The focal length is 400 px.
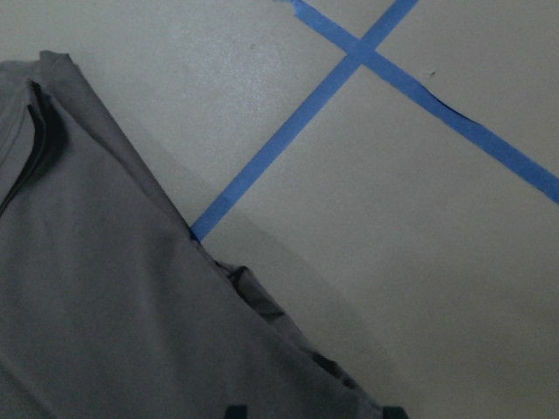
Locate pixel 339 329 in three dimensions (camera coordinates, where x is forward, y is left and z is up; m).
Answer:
(0.191, -0.028, -0.057)

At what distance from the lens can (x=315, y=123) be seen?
0.705 feet

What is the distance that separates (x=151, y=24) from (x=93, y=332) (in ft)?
0.608

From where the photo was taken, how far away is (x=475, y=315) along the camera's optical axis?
0.591 feet

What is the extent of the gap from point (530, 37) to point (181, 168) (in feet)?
0.631

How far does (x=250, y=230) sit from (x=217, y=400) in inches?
3.32

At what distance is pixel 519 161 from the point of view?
0.189 m

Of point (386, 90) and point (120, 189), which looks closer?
point (386, 90)

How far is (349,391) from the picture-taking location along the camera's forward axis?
183 millimetres

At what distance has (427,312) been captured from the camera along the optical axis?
0.605 ft

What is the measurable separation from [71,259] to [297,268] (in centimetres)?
12.9

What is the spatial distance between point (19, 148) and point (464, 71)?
0.260 meters

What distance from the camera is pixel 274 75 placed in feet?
0.741

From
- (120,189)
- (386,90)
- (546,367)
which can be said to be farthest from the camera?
(120,189)

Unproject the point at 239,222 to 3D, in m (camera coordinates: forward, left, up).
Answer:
(0.213, 0.022, -0.007)

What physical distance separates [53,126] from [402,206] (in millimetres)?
208

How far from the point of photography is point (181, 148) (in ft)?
0.751

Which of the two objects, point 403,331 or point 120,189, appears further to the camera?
point 120,189

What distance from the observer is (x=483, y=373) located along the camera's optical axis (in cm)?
17.5

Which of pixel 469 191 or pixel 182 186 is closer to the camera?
pixel 469 191

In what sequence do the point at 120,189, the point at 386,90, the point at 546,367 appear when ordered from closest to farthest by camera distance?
the point at 546,367 → the point at 386,90 → the point at 120,189

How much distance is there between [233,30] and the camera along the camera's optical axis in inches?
9.36

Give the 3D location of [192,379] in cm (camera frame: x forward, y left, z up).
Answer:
(20.0, 4.4, -8.5)
